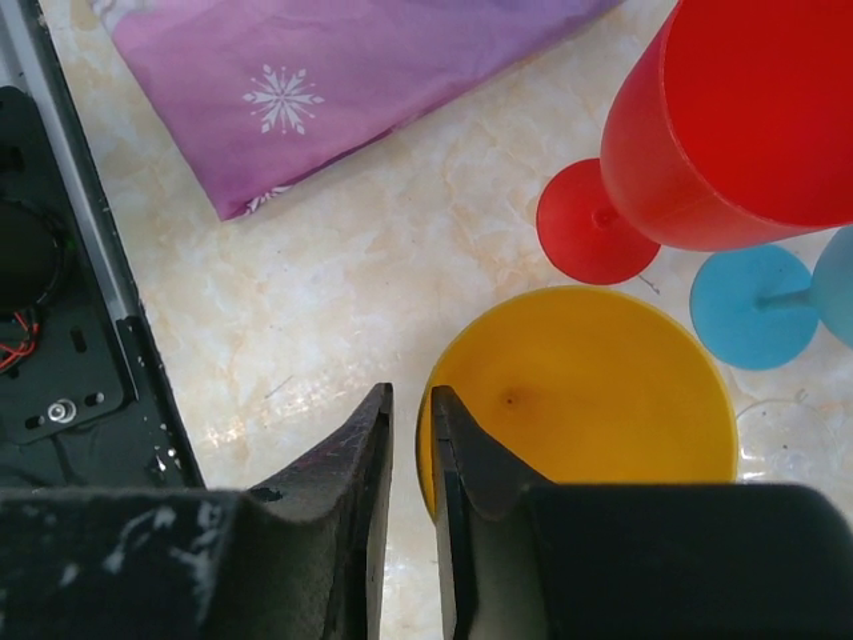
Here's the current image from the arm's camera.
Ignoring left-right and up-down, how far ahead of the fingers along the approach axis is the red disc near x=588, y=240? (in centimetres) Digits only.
14.7
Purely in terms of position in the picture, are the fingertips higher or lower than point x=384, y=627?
higher
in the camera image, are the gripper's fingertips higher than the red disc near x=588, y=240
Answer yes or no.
no
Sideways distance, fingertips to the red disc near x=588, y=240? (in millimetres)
96 right
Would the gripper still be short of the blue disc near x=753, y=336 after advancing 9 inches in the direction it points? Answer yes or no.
no
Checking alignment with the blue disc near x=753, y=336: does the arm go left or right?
right
